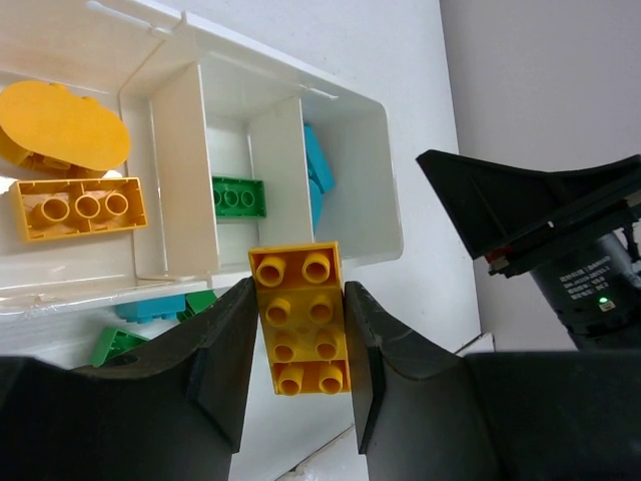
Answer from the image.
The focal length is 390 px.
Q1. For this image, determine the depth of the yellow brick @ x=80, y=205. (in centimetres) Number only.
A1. 22.0

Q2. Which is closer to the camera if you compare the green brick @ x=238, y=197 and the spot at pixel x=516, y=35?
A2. green brick @ x=238, y=197

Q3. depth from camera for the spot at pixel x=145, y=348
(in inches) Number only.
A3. 3.3

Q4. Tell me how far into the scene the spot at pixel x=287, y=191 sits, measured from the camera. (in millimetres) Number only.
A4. 308

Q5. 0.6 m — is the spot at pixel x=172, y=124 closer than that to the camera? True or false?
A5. true

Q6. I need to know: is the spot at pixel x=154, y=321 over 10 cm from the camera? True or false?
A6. true

